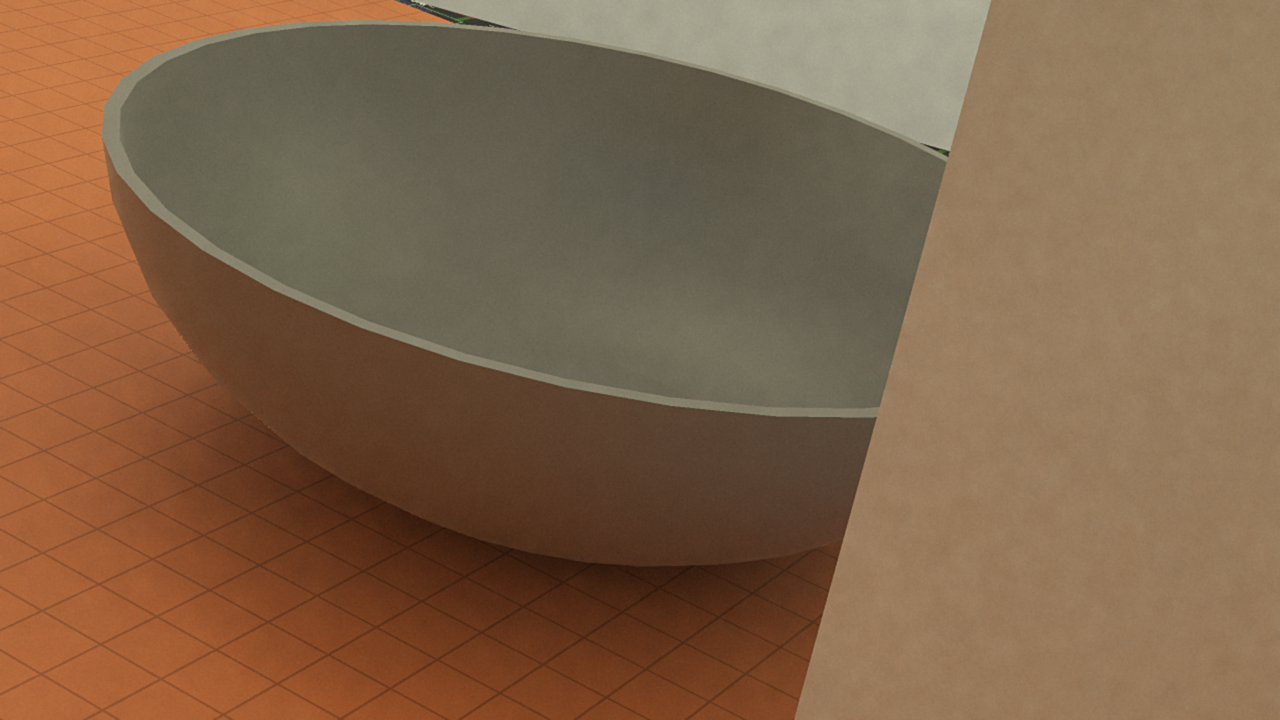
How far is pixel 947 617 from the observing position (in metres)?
0.208

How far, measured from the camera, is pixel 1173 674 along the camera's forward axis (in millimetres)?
189

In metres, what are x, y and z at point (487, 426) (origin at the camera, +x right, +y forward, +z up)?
(-0.023, 0.339, -0.010)

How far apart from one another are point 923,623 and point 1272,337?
0.049 meters

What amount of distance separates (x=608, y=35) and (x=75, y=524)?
3.660 m

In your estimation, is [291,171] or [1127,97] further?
[291,171]

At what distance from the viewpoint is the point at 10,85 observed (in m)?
0.566

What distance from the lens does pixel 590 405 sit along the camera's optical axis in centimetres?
33.4

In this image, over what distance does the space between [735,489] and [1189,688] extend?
164 millimetres

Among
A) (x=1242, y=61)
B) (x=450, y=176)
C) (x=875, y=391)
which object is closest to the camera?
(x=1242, y=61)

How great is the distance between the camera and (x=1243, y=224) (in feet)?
0.585

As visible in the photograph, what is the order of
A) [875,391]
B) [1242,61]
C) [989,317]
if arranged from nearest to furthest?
[1242,61] → [989,317] → [875,391]

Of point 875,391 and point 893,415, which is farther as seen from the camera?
point 875,391

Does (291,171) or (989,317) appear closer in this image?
(989,317)

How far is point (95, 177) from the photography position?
52.1 centimetres

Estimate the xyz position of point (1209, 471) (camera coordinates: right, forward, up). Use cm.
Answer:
(4.7, 18.4, -0.9)

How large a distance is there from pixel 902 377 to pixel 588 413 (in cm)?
13.0

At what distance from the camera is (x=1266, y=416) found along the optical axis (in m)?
0.179

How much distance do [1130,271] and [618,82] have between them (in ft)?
1.061

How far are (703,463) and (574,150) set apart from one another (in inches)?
6.84

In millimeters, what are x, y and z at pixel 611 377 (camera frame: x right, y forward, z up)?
(-6, 467, -4)

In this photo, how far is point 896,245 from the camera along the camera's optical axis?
1.573 feet

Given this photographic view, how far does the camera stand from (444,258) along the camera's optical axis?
48.4 cm
